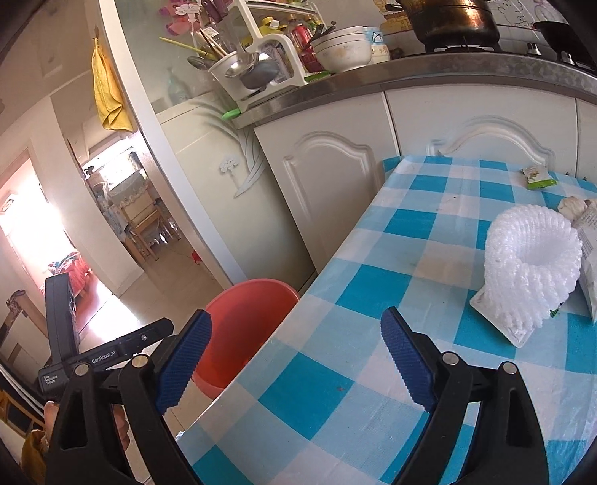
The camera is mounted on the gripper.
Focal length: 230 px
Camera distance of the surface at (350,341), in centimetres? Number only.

17.6

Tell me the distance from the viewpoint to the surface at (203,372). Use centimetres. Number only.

32.2

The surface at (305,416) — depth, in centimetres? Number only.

13.5

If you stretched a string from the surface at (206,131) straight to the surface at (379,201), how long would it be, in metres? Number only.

0.568

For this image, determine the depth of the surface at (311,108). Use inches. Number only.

19.2

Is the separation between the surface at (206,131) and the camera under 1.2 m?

yes

